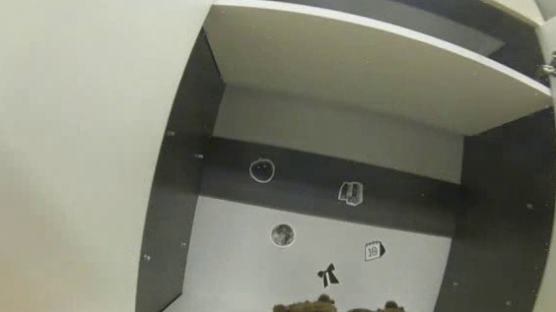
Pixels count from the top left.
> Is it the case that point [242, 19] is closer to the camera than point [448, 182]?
yes
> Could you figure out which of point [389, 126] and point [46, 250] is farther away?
point [389, 126]
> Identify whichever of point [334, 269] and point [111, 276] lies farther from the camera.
point [334, 269]
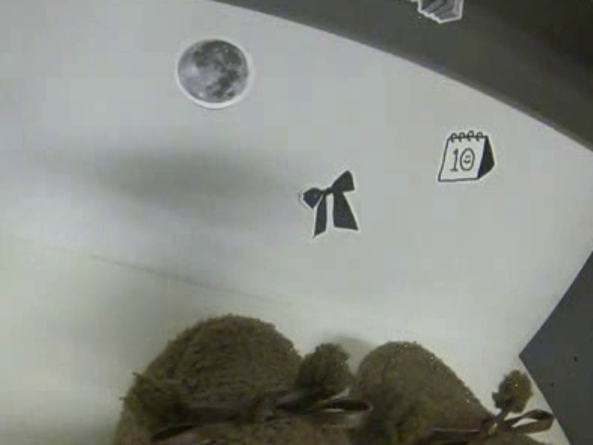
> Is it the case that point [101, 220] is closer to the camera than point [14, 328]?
no
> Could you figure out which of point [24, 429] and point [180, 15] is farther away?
point [180, 15]
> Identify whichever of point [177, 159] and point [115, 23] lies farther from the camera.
point [177, 159]
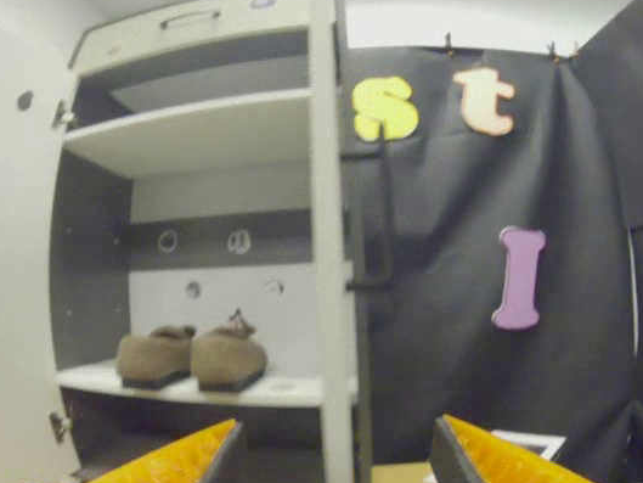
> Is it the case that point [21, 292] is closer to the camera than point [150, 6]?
yes
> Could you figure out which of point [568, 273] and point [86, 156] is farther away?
point [568, 273]
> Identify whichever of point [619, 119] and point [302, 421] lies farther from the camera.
point [619, 119]
